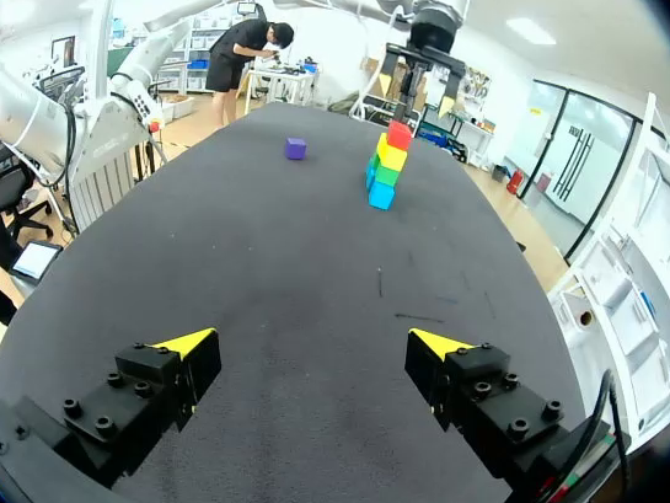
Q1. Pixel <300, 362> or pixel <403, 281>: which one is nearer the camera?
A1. pixel <300, 362>

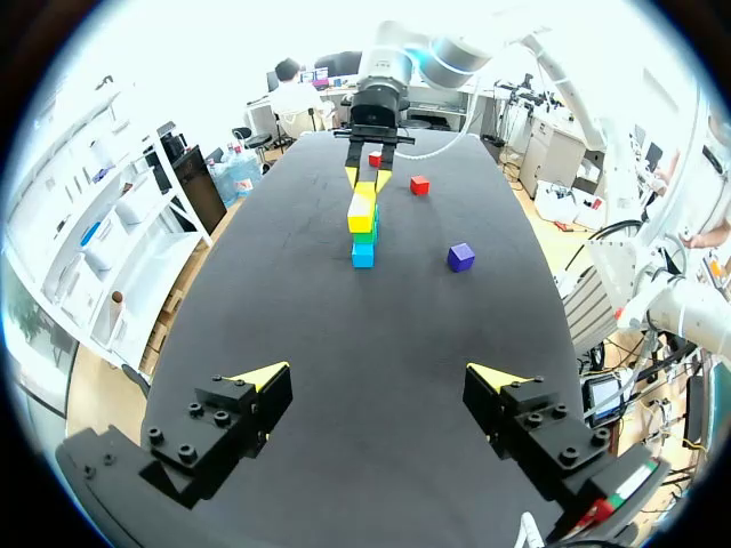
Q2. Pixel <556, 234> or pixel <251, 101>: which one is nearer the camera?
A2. pixel <556, 234>

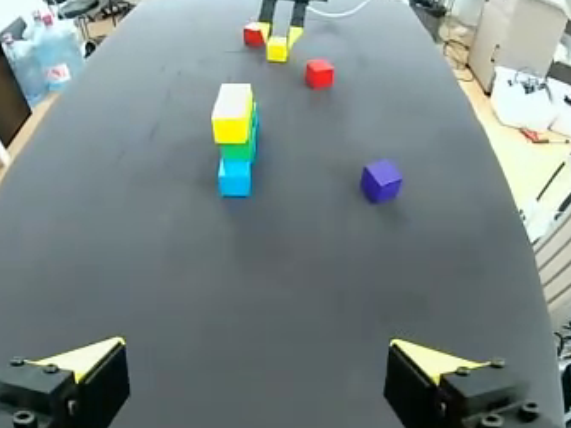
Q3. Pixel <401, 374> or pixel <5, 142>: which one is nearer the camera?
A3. pixel <401, 374>

